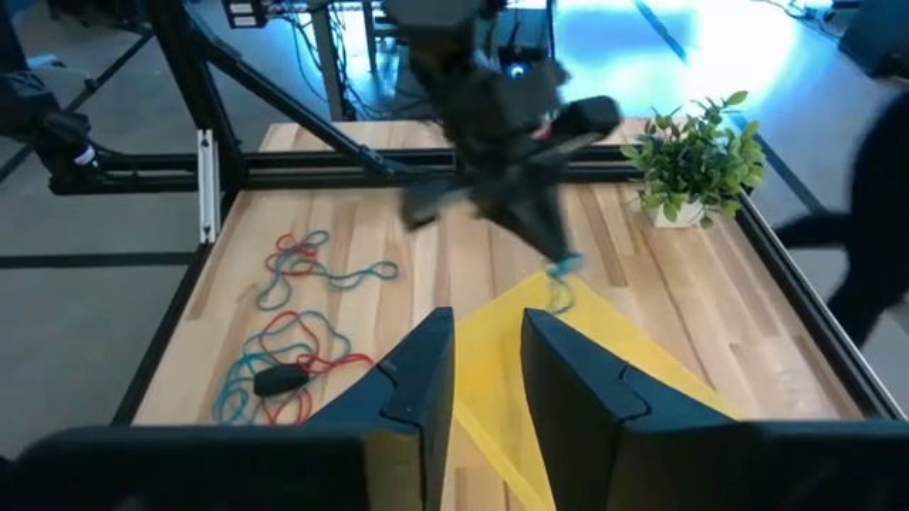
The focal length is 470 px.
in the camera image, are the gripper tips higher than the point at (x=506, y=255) no
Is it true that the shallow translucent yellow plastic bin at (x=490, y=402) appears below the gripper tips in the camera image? yes
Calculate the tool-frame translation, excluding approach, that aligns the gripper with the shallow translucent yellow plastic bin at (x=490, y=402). right by 0.026 m, then down by 0.248 m
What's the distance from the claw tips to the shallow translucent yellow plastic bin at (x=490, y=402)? 0.379 m
